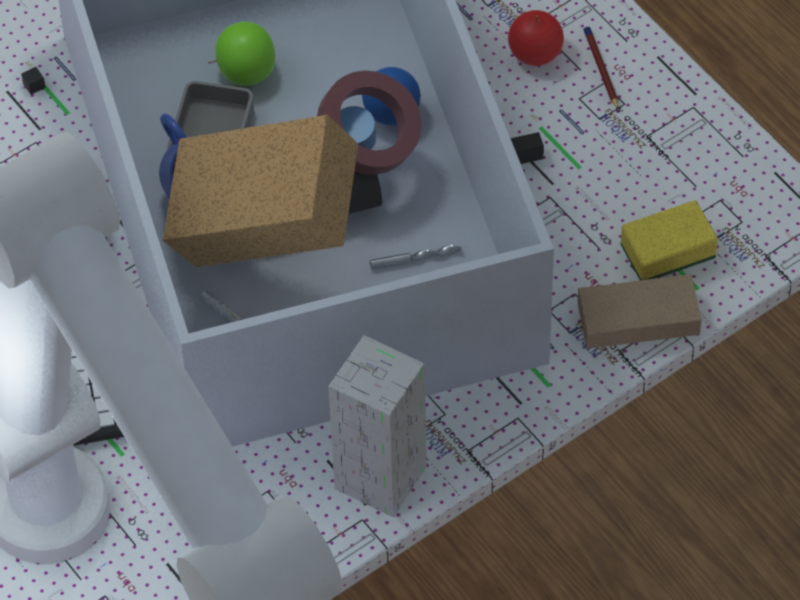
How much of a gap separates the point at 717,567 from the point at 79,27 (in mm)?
1267

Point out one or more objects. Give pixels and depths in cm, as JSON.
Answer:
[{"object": "pen", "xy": [601, 66], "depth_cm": 396.2}]

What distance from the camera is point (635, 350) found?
3754mm

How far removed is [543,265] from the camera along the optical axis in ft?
11.76

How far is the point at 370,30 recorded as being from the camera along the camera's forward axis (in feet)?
13.14

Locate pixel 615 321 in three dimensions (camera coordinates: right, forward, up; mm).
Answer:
(235, 3740, -23)

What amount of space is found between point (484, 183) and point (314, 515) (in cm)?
43.0

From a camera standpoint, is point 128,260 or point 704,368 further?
point 704,368

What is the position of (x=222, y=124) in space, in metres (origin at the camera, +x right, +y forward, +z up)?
(-0.203, 3.927, 0.201)

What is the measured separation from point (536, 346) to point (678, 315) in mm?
163

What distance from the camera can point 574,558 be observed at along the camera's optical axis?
14.881ft

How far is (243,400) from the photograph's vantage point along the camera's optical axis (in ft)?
11.89

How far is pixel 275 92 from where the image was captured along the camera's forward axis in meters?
3.96

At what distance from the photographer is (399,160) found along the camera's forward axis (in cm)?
380.5

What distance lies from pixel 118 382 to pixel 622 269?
38.17 inches

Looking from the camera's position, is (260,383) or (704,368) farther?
(704,368)

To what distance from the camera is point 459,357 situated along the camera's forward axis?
368.1 cm

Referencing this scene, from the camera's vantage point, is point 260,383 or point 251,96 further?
point 251,96
